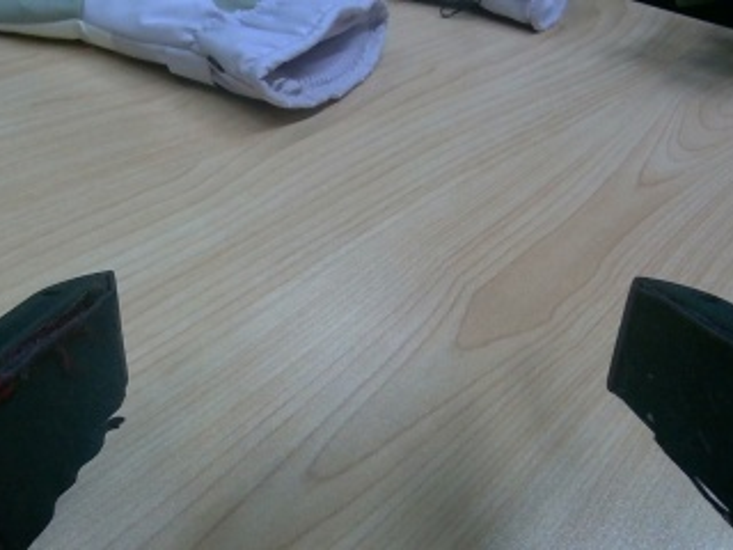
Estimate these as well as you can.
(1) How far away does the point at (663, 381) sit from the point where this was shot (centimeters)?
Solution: 8.4 centimeters.
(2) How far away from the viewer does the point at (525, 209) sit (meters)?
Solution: 0.202 meters.
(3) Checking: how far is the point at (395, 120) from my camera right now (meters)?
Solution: 0.242 meters.
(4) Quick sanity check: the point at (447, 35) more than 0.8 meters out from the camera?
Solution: No.
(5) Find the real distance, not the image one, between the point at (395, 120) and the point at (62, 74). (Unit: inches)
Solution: 7.0 inches.
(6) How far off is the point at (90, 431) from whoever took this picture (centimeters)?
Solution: 7.1 centimeters.
